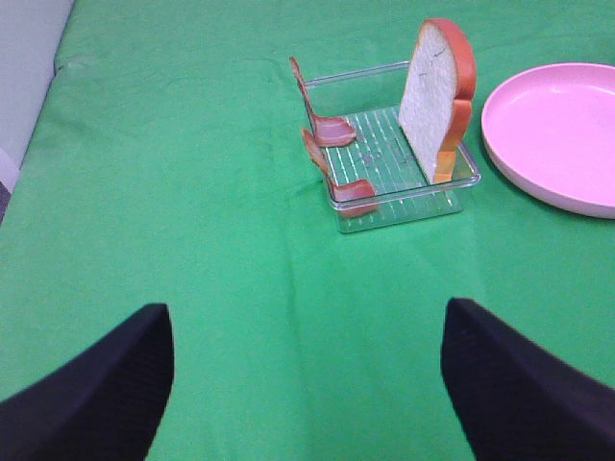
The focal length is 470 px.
Of the spot at pixel (537, 52) and the spot at pixel (250, 335), the camera is farther from the spot at pixel (537, 52).
Of the spot at pixel (578, 46) and the spot at pixel (349, 442), the camera is farther from the spot at pixel (578, 46).
Of the spot at pixel (105, 185) and the spot at pixel (534, 262), the camera is farther from the spot at pixel (105, 185).
The camera is separated from the spot at pixel (326, 366) by 36 cm.
From the spot at pixel (326, 366) to the spot at pixel (578, 46) it is 52 cm.
